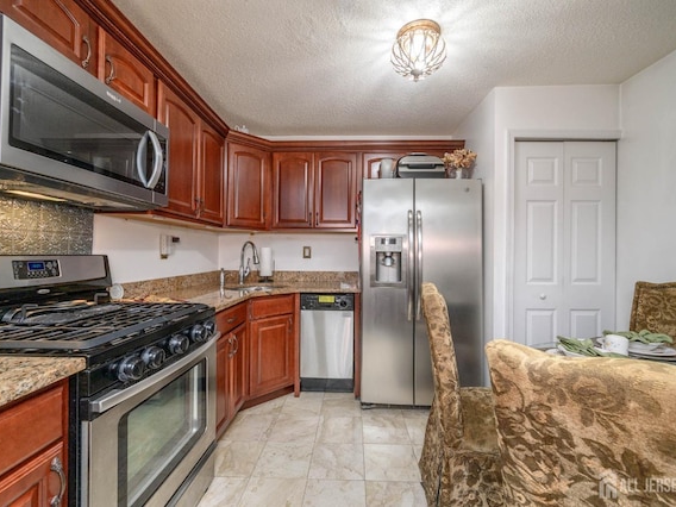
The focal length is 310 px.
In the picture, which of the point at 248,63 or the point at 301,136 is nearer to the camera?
the point at 248,63

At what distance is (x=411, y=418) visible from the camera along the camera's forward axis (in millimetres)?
2237

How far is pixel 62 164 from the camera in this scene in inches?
41.0

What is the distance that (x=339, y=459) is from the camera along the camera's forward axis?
177 centimetres

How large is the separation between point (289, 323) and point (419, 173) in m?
1.64

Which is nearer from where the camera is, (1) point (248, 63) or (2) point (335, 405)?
(1) point (248, 63)

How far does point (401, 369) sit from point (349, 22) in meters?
2.24

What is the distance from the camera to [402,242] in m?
2.29

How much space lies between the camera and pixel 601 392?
48 centimetres

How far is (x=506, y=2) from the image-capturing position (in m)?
1.40

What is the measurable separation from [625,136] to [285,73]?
236 centimetres

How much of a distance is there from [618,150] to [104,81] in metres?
3.10

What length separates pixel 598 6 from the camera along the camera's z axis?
143cm

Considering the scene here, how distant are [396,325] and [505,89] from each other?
6.14ft

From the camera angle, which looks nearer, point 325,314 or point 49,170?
point 49,170

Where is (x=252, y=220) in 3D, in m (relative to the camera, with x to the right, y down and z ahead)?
(-0.76, -0.29, 2.75)

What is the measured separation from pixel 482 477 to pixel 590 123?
93.0 inches

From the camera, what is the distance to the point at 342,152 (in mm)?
2873

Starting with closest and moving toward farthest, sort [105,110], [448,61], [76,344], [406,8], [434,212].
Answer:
1. [76,344]
2. [105,110]
3. [406,8]
4. [448,61]
5. [434,212]

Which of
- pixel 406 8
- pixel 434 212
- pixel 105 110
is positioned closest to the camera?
pixel 105 110

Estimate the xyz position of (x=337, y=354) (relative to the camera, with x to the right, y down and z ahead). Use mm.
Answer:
(-2, 847, 2573)

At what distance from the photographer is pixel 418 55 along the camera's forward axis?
1.57 meters

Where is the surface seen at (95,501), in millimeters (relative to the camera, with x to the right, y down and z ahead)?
(-688, 706, 882)
